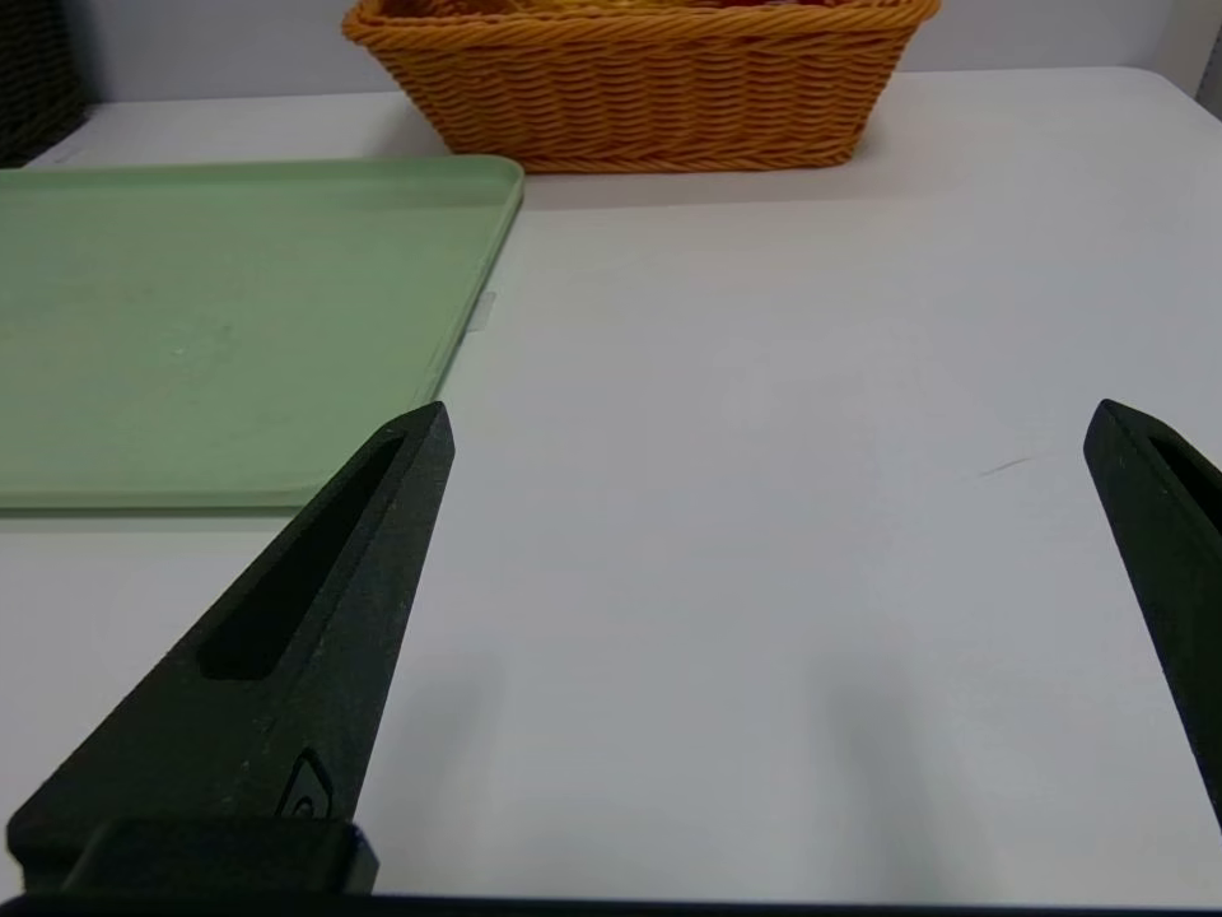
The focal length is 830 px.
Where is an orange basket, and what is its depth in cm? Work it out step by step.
Position in the image: (634, 84)
Edges: (401, 85), (884, 85)
Apparent size = 884 − 401 = 483 px
Actual size ≈ 24.3 cm
Distance = focal length × actual size / apparent size = 830 × 24.3 / 483 = 41.8 cm
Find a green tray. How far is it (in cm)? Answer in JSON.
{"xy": [159, 329], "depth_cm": 35.0}
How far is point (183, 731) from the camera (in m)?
0.066
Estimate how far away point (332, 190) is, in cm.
45.0
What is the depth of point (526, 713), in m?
0.206
